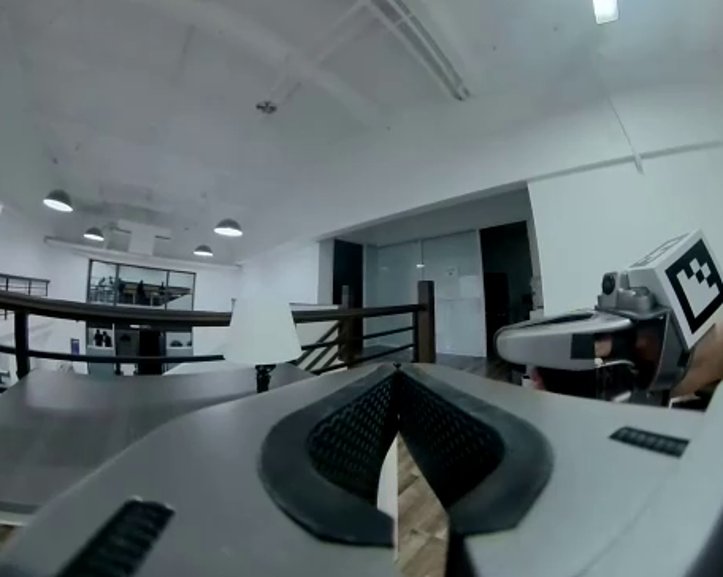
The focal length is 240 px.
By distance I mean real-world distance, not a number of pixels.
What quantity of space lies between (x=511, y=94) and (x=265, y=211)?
5.398 m

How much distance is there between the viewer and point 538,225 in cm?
175.4

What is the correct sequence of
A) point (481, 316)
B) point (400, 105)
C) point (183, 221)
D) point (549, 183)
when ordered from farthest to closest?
1. point (183, 221)
2. point (481, 316)
3. point (400, 105)
4. point (549, 183)

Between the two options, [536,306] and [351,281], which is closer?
[536,306]

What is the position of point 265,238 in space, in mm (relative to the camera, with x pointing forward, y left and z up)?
(5345, 2232, 1101)

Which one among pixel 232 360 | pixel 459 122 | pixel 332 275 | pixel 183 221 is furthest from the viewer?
pixel 183 221

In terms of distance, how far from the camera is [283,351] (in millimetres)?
626

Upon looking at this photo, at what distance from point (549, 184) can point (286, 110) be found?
3.377m

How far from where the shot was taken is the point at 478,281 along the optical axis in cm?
405.9

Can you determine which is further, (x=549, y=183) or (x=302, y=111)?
(x=302, y=111)

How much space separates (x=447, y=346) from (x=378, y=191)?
10.576 feet

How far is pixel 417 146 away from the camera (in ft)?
8.545

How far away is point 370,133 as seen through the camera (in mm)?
3166

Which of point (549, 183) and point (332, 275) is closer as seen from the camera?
point (549, 183)

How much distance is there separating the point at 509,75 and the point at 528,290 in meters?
3.286

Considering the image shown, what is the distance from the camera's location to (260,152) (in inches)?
140.49

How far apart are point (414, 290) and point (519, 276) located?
2155 millimetres

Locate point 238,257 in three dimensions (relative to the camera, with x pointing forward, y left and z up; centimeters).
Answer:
(648.1, 347.6, 78.9)

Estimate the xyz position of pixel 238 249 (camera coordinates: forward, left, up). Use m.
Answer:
(6.415, 3.461, 1.002)

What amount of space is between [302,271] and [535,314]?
414.7 cm

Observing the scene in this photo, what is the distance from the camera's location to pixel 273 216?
5138mm

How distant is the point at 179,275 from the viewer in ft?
21.433

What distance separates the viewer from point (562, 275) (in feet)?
5.369
